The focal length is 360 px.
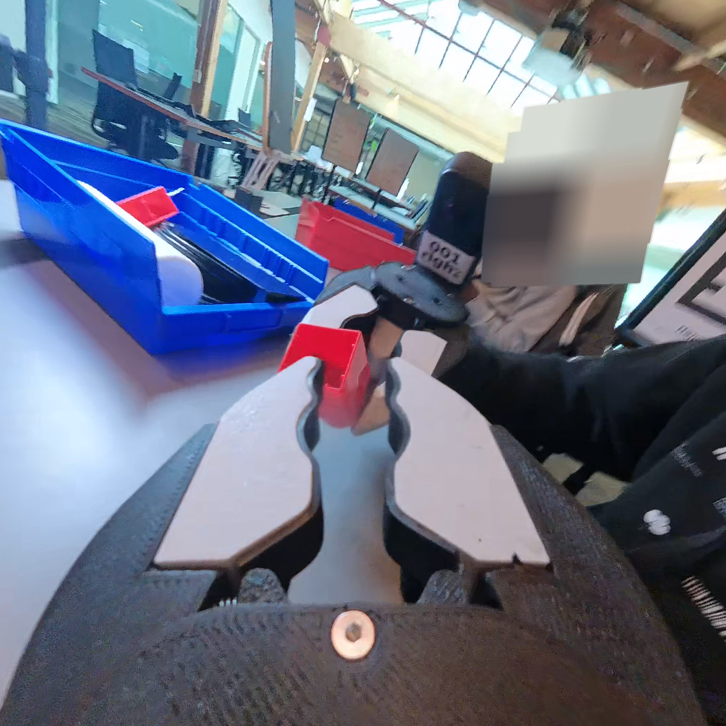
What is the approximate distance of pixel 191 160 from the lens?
4599mm

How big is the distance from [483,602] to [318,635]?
0.031 metres

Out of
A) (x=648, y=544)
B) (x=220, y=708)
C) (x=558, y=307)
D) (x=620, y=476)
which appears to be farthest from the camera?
(x=558, y=307)

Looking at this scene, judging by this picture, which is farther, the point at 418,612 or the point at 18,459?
the point at 18,459

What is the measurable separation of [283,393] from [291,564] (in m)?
0.047

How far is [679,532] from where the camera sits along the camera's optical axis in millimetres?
273

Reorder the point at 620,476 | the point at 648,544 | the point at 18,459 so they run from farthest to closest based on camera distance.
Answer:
the point at 620,476
the point at 648,544
the point at 18,459

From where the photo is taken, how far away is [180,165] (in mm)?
4652

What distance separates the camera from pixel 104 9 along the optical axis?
4557mm

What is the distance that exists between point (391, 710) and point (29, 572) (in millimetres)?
197

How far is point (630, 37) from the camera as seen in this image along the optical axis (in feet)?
13.257

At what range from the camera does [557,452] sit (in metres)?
0.433

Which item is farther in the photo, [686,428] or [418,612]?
[686,428]

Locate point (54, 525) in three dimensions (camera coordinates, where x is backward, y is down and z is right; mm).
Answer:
(-173, 82, -156)

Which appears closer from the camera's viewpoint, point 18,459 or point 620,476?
point 18,459

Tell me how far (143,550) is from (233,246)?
1.661 ft

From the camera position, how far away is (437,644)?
0.047 metres

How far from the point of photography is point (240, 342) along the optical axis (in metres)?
0.391

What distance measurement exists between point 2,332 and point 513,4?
5599 mm

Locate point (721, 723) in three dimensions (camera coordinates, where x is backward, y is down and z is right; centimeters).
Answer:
(-18.3, 19.2, 18.9)

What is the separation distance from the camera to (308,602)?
19.1 cm

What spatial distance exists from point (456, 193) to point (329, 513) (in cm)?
22.3

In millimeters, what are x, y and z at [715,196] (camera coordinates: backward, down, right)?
(-5109, -2181, 4669)
